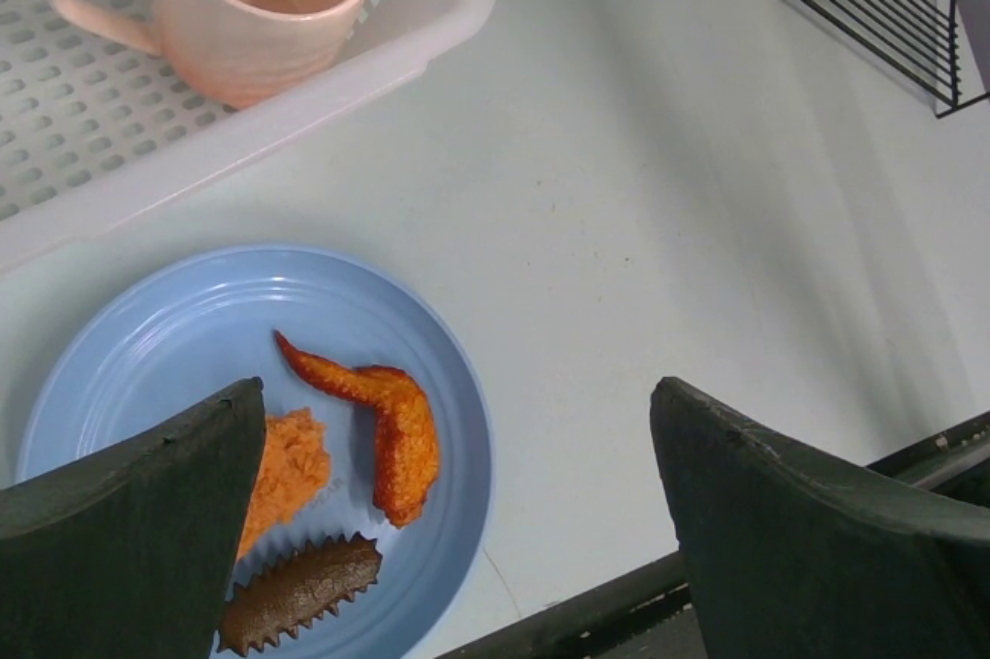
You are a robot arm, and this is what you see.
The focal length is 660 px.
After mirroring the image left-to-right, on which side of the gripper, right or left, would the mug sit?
Right
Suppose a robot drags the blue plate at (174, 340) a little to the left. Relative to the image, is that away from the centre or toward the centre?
Away from the centre
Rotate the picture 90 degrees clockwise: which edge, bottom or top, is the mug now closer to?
Top
